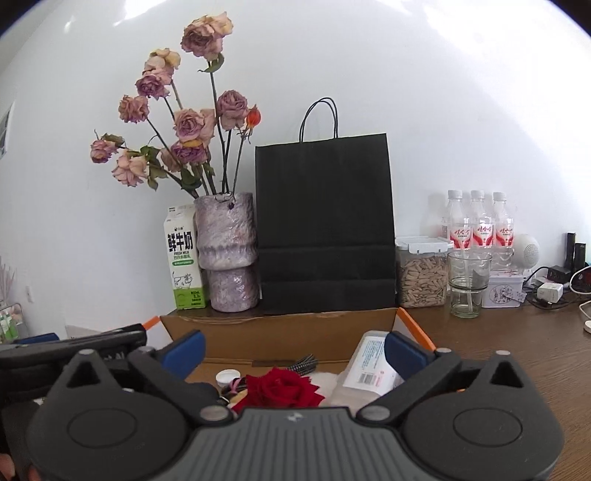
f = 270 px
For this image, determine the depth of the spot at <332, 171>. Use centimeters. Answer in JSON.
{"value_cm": 47.8}
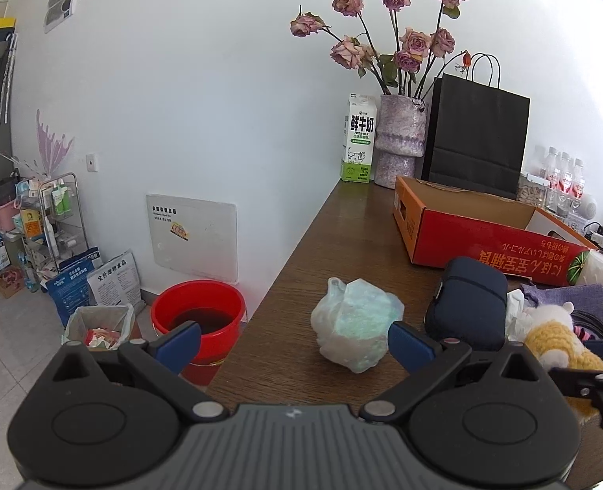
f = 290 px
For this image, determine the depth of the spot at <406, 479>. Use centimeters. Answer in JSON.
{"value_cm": 3.7}
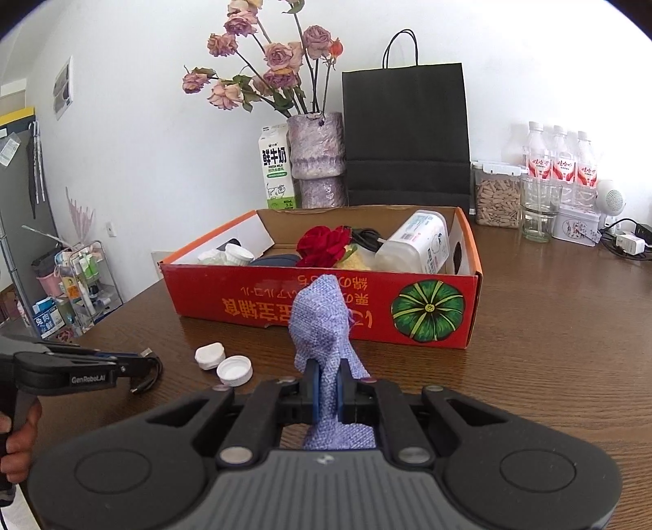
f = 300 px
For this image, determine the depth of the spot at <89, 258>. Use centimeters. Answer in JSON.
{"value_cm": 126.1}
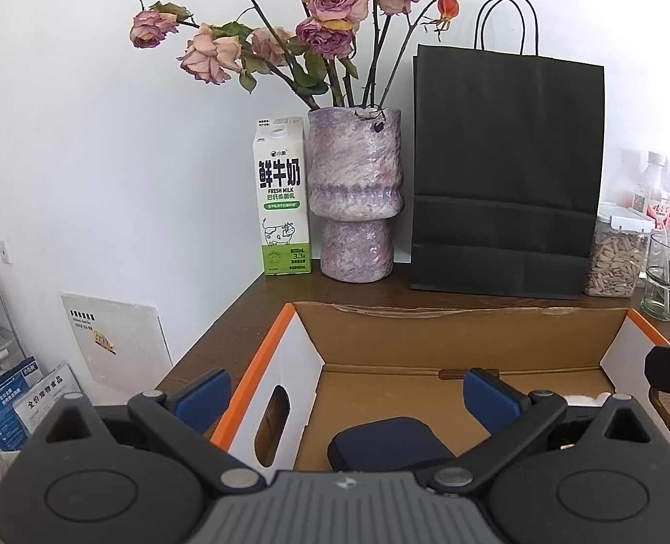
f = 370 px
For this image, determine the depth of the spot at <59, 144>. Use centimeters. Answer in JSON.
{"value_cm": 69.3}
